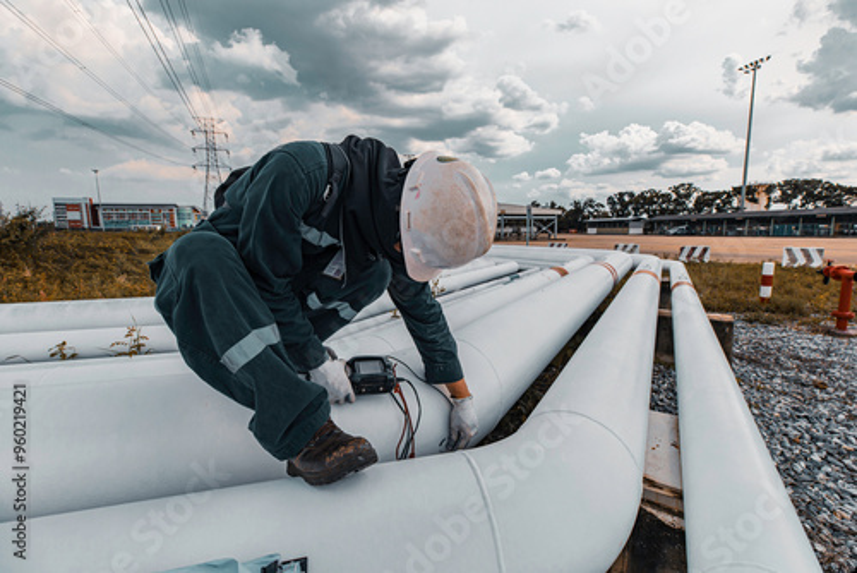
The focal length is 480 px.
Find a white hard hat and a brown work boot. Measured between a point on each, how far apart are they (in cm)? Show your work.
White hard hat: at (444, 215), depth ≈ 104.9 cm
Brown work boot: at (331, 457), depth ≈ 97.7 cm
Gap across the image ≈ 55.2 cm
Depth gap = 104.9 - 97.7 = 7.2 cm
Total distance = sqrt(gap across the image^2 + depth gap^2) = sqrt(55.2^2 + 7.2^2) = 55.7 cm
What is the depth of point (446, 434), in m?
1.39
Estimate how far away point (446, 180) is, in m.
1.06
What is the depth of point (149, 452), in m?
1.04
